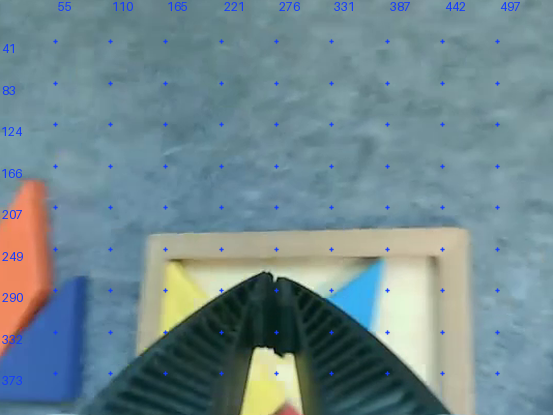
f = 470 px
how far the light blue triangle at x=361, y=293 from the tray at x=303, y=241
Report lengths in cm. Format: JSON {"estimate_cm": 2.8}
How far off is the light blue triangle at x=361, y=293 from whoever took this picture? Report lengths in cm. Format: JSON {"estimate_cm": 16.6}
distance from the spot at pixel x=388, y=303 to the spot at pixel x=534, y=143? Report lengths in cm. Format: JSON {"estimate_cm": 7.9}
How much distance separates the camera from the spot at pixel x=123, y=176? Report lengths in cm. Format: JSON {"estimate_cm": 20.5}
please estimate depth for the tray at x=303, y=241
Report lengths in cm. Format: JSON {"estimate_cm": 17.2}
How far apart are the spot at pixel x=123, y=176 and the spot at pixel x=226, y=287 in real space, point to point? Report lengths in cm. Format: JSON {"estimate_cm": 6.9}
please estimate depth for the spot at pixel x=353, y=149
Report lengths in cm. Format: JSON {"estimate_cm": 18.2}
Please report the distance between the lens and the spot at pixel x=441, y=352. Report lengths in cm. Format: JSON {"estimate_cm": 15.5}
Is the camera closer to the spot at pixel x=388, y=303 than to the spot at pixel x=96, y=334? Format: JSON {"estimate": true}
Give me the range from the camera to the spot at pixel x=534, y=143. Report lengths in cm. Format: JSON {"estimate_cm": 16.5}
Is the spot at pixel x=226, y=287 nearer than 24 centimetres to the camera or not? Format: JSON {"estimate": true}
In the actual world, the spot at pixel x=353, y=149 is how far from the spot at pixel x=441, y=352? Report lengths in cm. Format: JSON {"estimate_cm": 8.0}
